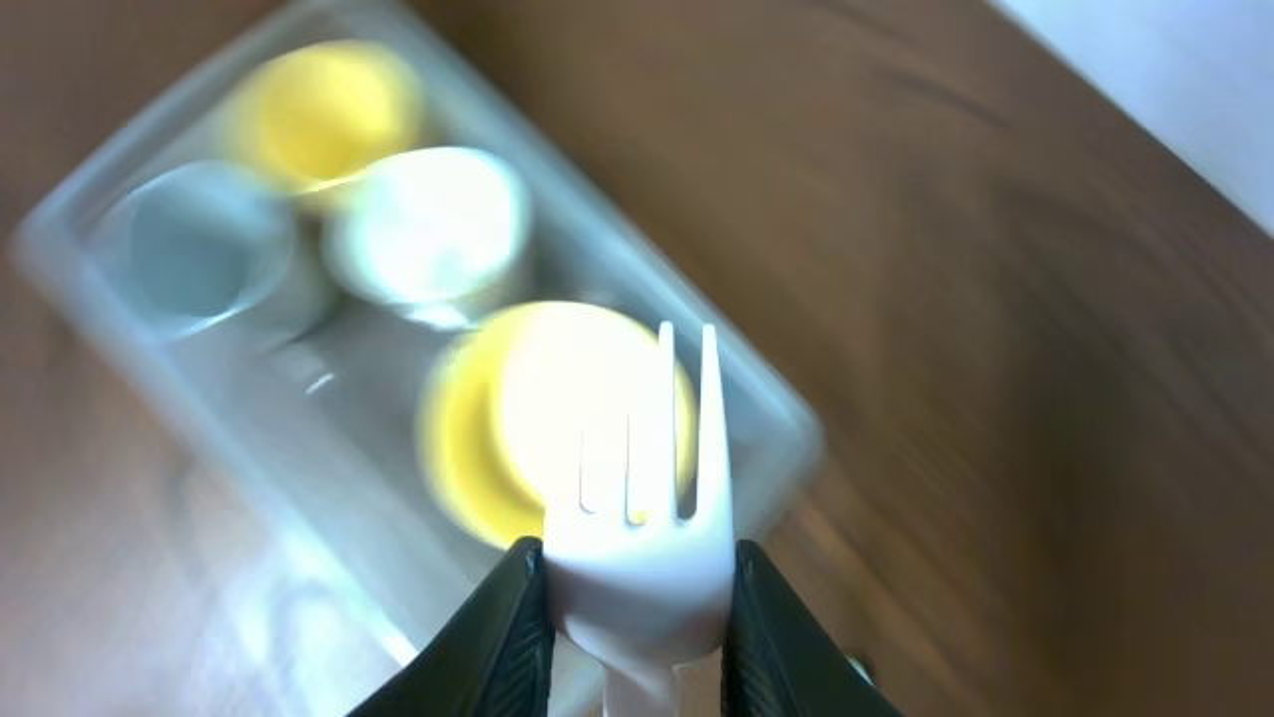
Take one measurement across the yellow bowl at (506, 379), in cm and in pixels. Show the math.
True size ~ 11.9 cm
Opposite edges: (446, 509), (594, 306)
Apparent size = sqrt((594 - 446)**2 + (509 - 306)**2) = 251 px
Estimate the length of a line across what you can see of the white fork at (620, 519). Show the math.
True size ~ 2.6 cm
Opposite edges: (546, 519), (731, 519)
Apparent size = 731 - 546 = 185 px
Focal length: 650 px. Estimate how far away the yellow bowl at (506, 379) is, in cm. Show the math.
Depth = focal length * true size / apparent size = 650 * 11.9 / 251 = 30.8 cm
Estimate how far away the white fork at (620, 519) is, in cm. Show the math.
Depth = focal length * true size / apparent size = 650 * 2.6 / 185 = 9.1 cm
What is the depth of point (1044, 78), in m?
0.41
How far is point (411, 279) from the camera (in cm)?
30.1
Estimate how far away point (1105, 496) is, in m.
0.37
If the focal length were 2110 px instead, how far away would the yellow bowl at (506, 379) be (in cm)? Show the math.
Depth = focal length * true size / apparent size = 2110 * 11.9 / 251 = 100.0 cm
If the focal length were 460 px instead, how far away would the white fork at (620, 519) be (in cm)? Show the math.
Depth = focal length * true size / apparent size = 460 * 2.6 / 185 = 6.5 cm
